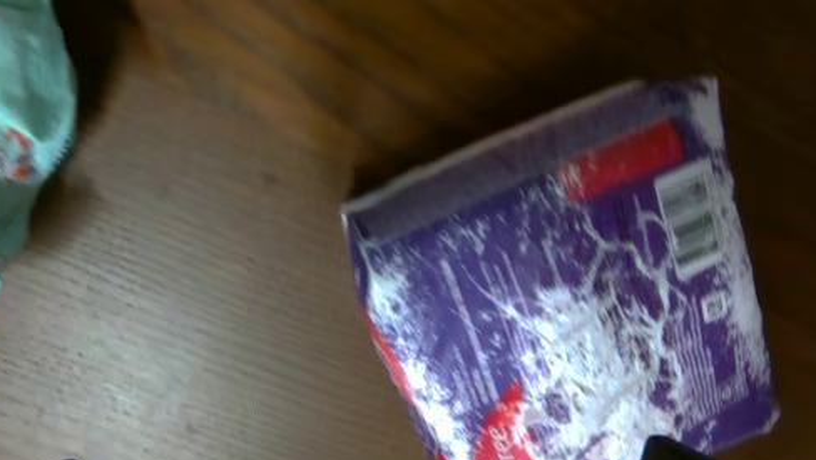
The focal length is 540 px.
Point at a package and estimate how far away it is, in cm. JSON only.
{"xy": [552, 266], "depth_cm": 16.0}
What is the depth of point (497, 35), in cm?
19.3
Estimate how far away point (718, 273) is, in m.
0.170
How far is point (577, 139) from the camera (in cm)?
16.2
